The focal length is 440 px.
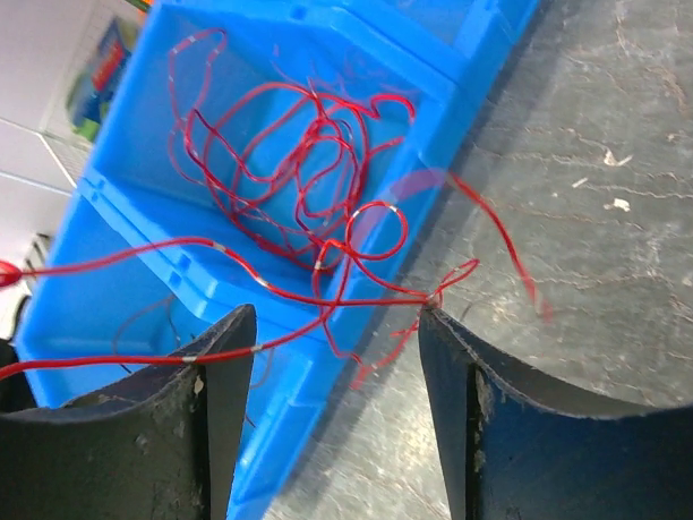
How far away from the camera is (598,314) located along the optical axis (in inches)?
8.50

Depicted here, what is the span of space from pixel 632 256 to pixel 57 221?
74.9cm

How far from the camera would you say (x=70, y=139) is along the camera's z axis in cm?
52.8

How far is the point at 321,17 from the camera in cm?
20.8

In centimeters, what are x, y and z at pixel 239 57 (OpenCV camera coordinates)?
(-8.7, -16.4, 35.7)

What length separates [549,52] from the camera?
256mm

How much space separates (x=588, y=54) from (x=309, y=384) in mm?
240

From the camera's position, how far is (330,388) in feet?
0.879

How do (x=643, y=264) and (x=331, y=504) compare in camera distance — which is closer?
(x=643, y=264)

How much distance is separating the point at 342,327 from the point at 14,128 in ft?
1.942

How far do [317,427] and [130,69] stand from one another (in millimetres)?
292

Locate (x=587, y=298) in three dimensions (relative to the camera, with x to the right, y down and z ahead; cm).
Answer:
(12.0, 1.9, 22.0)

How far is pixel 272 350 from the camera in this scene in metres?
0.328

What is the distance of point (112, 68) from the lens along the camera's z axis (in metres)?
0.444

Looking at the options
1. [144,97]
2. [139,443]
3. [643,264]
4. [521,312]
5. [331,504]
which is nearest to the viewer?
[139,443]

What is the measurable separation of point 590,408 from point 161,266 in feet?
0.752

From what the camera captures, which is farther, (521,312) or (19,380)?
(19,380)

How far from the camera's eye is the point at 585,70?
9.55 inches

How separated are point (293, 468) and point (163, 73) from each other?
1.008 ft

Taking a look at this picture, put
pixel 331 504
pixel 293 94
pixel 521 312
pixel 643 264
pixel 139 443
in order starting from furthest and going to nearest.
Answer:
1. pixel 293 94
2. pixel 331 504
3. pixel 521 312
4. pixel 643 264
5. pixel 139 443

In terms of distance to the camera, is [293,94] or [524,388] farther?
[293,94]

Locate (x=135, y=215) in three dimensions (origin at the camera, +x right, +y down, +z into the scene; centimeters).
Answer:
(-13.3, -2.8, 27.7)

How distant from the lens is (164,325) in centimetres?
41.7
